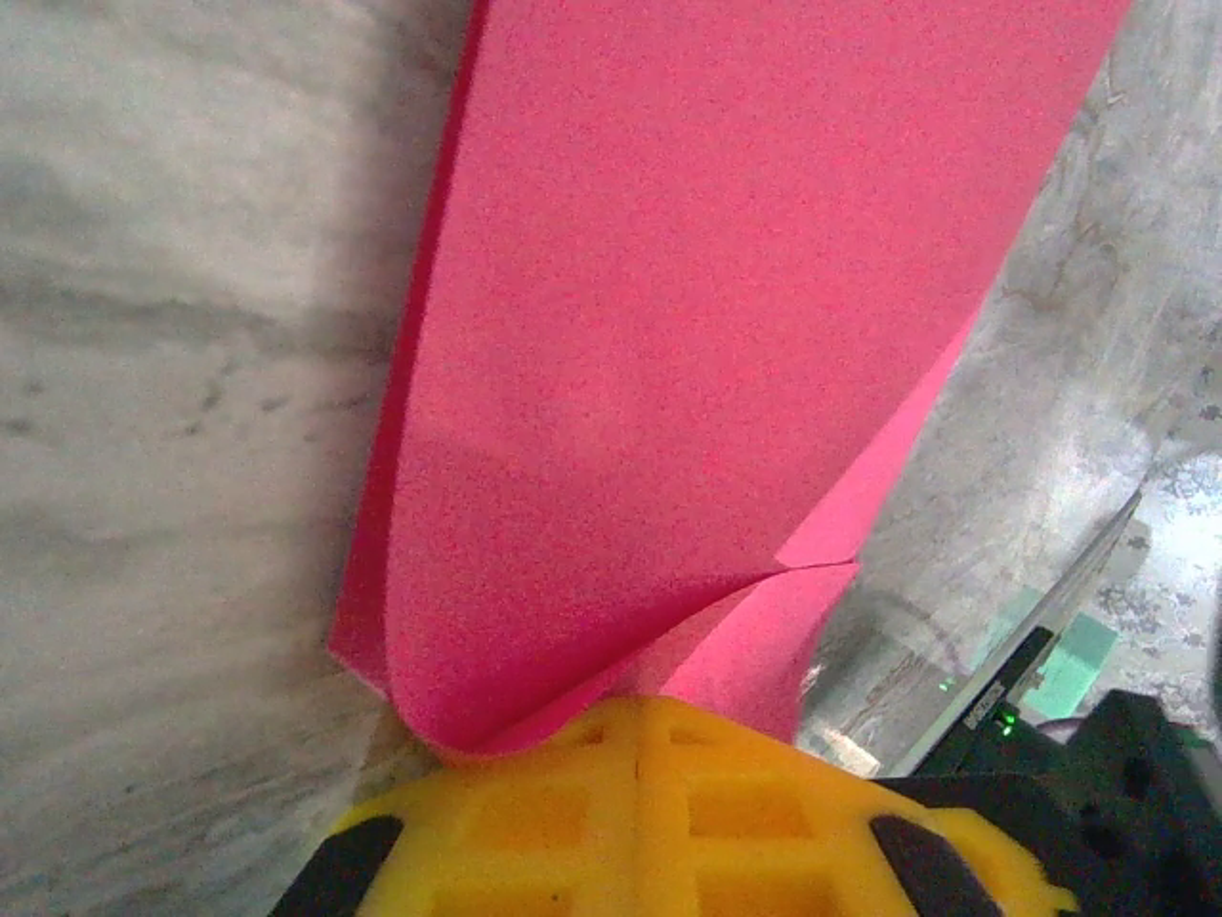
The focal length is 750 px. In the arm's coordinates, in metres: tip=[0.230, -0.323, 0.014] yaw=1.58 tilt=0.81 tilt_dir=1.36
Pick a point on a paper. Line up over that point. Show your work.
Paper: pixel (726, 327)
Spot straight below the gripper: (616, 729)
Error right in the image ≈ 0.013 m
Error up in the image ≈ 0.050 m
Image right, in the arm's axes = (cos(yaw), sin(yaw)) = (cos(1.58), sin(1.58)) = (-0.009, 1.000)
Image up, in the arm's axes = (-sin(yaw), cos(yaw)) = (-1.000, -0.009)
Move = error right × image right + error up × image up = 0.013 × (-0.009, 1.000) + 0.050 × (-1.000, -0.009) = (-0.050, 0.013) m
Goal = tip + move = (0.230, -0.323) + (-0.050, 0.013) = (0.180, -0.310) m
Distance to move = √((-0.050)² + 0.013²) = 0.052 m
Lined up already (within 0.02 m)? 0.052 ≥ 0.02, so no
